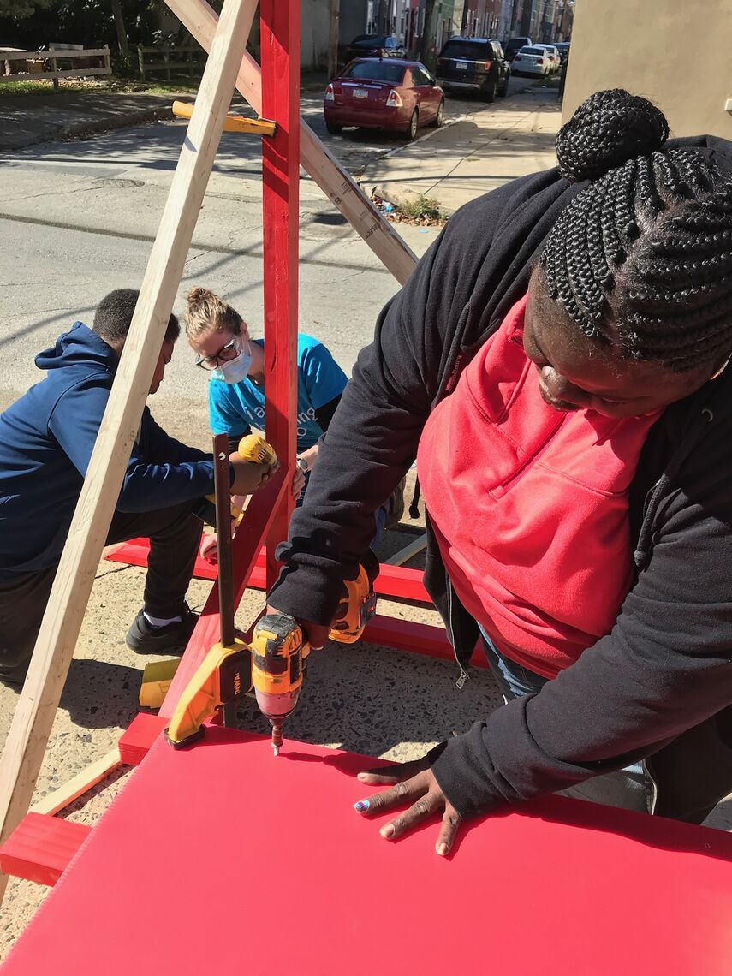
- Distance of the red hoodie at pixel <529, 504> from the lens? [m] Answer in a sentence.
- Along the camera's viewing axis, the red hoodie at pixel <529, 504> is 1.42 m out.
